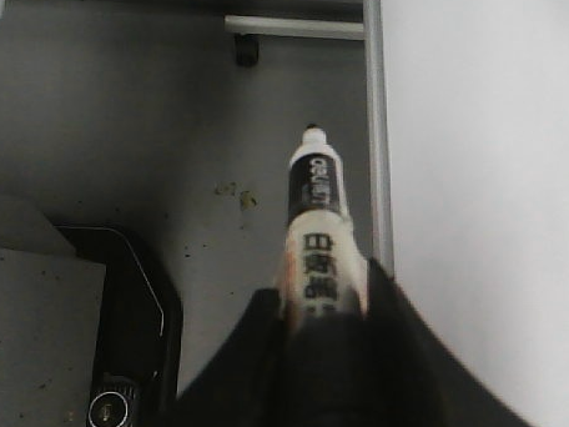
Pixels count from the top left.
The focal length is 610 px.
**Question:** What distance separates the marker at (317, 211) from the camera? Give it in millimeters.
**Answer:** The camera depth at the marker at (317, 211) is 140 mm.

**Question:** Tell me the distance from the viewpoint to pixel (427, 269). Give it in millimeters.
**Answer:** The camera is separated from pixel (427, 269) by 383 mm.

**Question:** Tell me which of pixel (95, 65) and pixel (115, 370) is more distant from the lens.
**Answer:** Between pixel (115, 370) and pixel (95, 65), the one that lies farther from the camera is pixel (95, 65).

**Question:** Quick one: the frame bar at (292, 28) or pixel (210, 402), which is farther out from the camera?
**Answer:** Out of pixel (210, 402) and the frame bar at (292, 28), the one further from the camera is the frame bar at (292, 28).

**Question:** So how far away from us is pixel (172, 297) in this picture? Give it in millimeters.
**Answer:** The z-distance from the camera to pixel (172, 297) is 1028 mm.

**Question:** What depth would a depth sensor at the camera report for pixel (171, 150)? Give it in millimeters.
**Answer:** In camera coordinates, pixel (171, 150) has a depth of 1136 mm.

